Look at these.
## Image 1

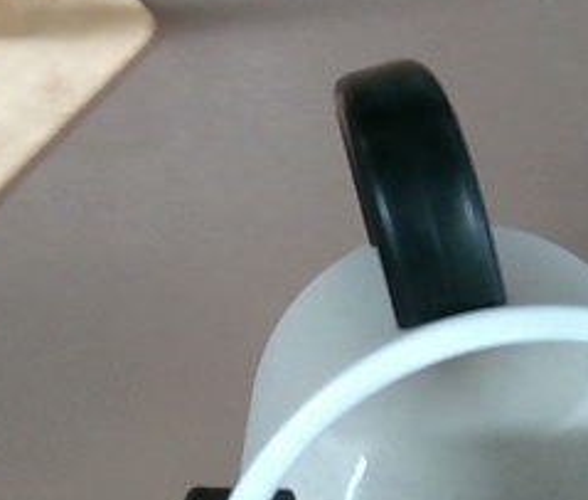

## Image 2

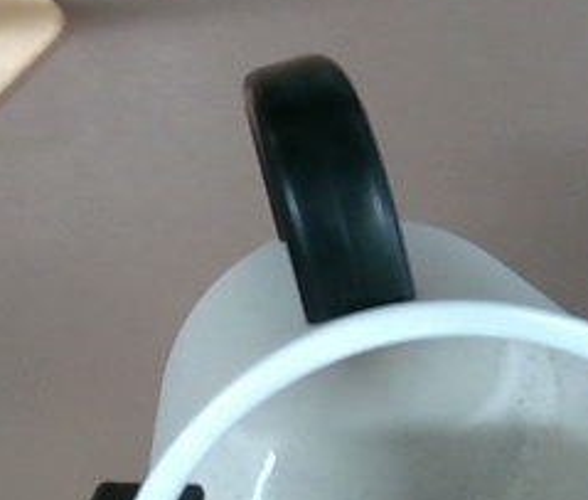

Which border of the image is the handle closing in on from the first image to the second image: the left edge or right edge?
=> left edge
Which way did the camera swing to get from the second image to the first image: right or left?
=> left
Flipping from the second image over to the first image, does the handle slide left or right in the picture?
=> right
